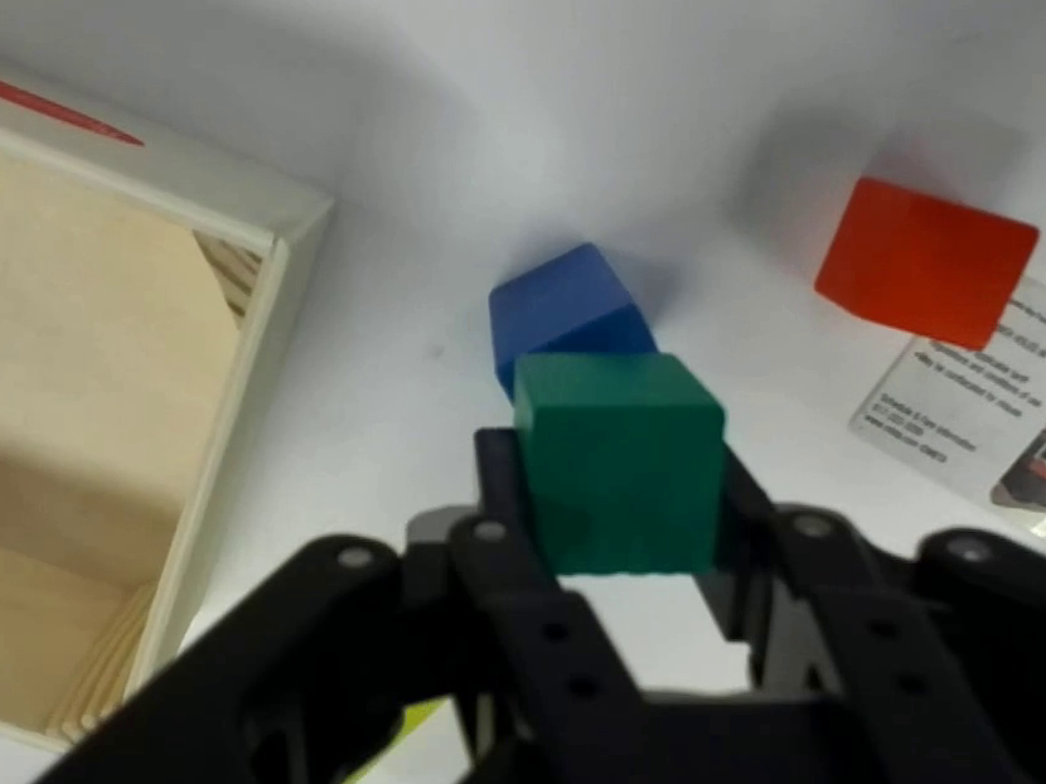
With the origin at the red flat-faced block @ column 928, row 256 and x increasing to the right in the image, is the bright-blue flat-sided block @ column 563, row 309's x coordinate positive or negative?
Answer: negative
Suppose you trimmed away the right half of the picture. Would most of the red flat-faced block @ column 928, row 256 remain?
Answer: no
